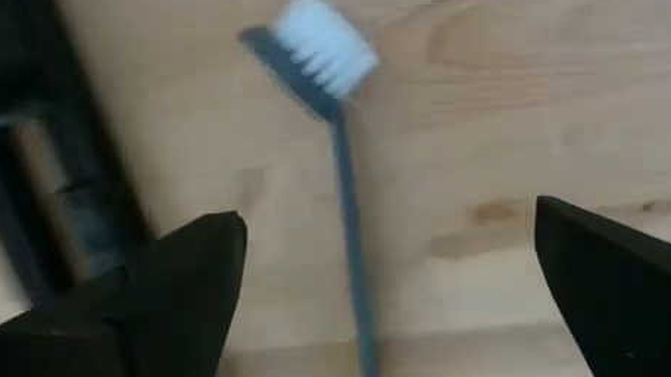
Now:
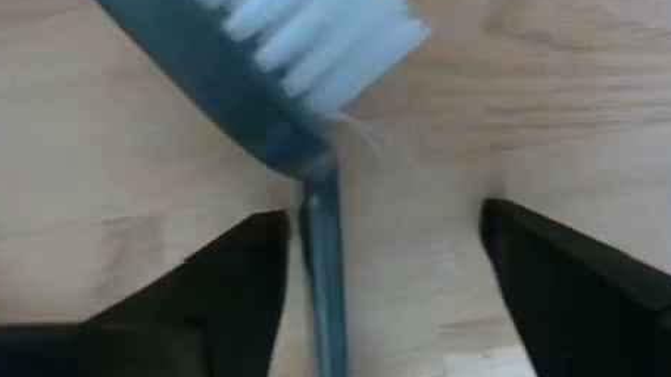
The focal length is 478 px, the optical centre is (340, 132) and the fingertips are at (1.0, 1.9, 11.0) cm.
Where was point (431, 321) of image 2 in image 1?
[421, 236]
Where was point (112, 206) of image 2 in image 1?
[242, 160]
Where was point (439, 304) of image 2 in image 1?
[423, 223]
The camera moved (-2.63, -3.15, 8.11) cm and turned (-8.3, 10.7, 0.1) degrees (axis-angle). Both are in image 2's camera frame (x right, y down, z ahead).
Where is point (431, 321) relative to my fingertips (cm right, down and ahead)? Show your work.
Match in image 1: (421, 236)
Lens distortion: small
With the camera's turn undone = (421, 236) rotated by (8.3, -10.7, -0.1) degrees = (330, 164)
Parallax in y = 164 − 321 = -157 px
Pixels from centre = 164 − 132 = 32 px
Depth = (focal length × move down − pixels from centre × move ahead) ÷ parallax = (478 × (-3.15) − 32 × 8.11) ÷ (-157) = (-1505.7 − 259.52) ÷ (-157) = -1765.22 ÷ (-157) = 11.2 cm
Right of the camera = (x − centre x) × depth ÷ focal length = (431 − 340) × 11.2 ÷ 478 = 2.1 cm
Down from the camera = (y − centre y) × depth ÷ focal length = (321 − 132) × 11.2 ÷ 478 = 4.4 cm
From the fingertips = (right, down, depth) − fingertips = (2.1, 4.4, 11.2) − (1.0, 1.9, 11.0) = (1.1, 2.5, 0.2) cm
Between the fingers? no
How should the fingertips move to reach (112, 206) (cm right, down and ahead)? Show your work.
Match in image 1: (242, 160)
Lens distortion: small
With the camera's turn undone = (242, 160) rotated by (8.3, -10.7, -0.1) degrees = (144, 90)
Parallax in y = 90 − 206 = -116 px
Pixels from centre = 90 − 132 = -42 px
Depth = (focal length × move down − pixels from centre × move ahead) ÷ parallax = (478 × (-3.15) − (-42) × 8.11) ÷ (-116) = (-1505.7 − (-340.62)) ÷ (-116) = -1165.08 ÷ (-116) = 10.0 cm
Right of the camera = (x − centre x) × depth ÷ focal length = (112 − 340) × 10.0 ÷ 478 = -4.8 cm
Down from the camera = (y − centre y) × depth ÷ focal length = (206 − 132) × 10.0 ÷ 478 = 1.5 cm
From the fingertips = (right, down, depth) − fingertips = (-4.8, 1.5, 10.0) − (1.0, 1.9, 11.0) = (-5.8, -0.4, -1.0) cm
Between the fingers? no
